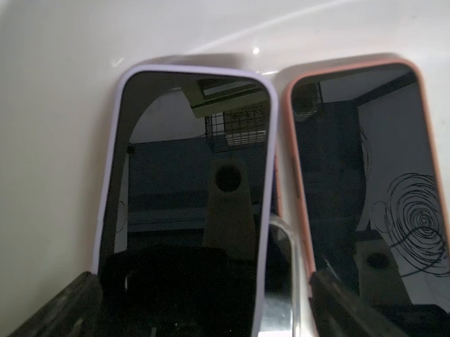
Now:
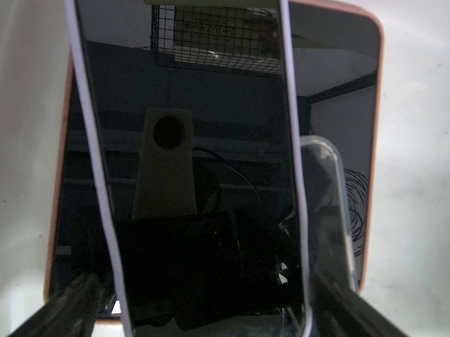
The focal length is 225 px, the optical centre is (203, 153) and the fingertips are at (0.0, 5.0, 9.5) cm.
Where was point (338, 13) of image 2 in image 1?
[364, 67]
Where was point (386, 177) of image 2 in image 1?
out of view
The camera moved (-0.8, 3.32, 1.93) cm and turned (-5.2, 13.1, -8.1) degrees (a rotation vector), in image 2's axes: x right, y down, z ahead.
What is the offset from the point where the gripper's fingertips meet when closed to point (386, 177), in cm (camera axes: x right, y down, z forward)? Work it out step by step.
Match in image 1: out of view, so can't triangulate
Depth by eye ≈ 13.3 cm
Right of the camera = (x - centre x) · depth / focal length = (386 - 203) · 13.3 / 225 = 10.8 cm
Down from the camera = (y - centre y) · depth / focal length = (177 - 153) · 13.3 / 225 = 1.4 cm
Offset = (right, down, depth) - fingertips = (10.8, 1.4, 13.3) - (0.0, 5.0, 9.5) = (10.8, -3.6, 3.8) cm
If I closed now, would that point be between the fingertips? no
